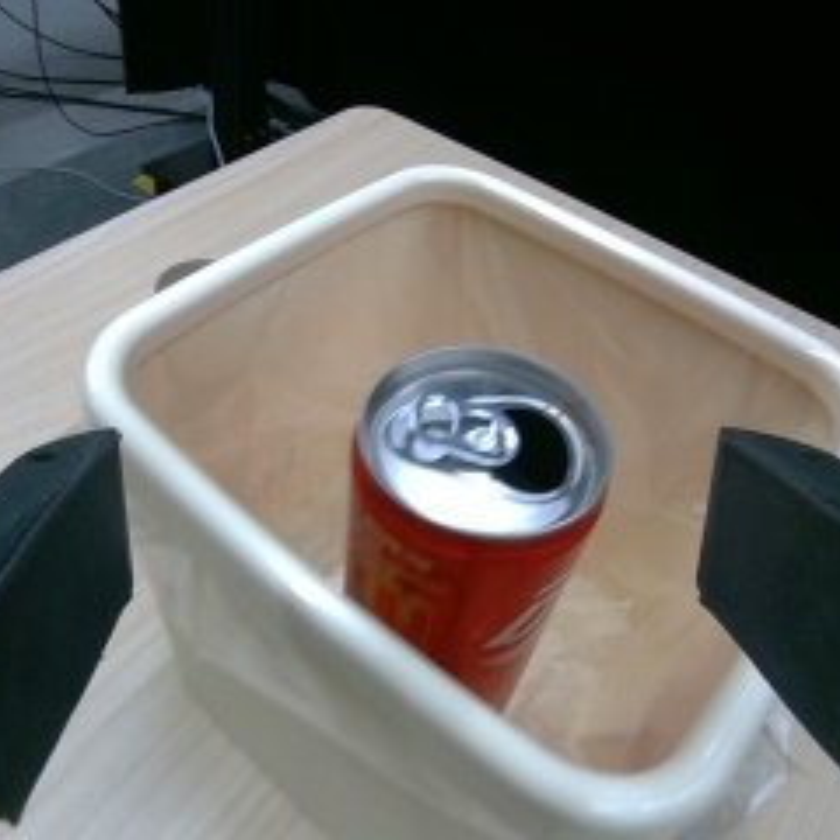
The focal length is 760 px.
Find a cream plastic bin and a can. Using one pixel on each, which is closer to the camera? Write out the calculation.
Cream plastic bin: pixel (439, 260), depth ≈ 26.2 cm
Can: pixel (481, 446), depth ≈ 16.3 cm
Compare the depths: 16.3 < 26.2
Closer: can
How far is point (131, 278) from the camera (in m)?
0.424
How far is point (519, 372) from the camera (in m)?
0.175
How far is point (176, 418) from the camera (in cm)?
20.8
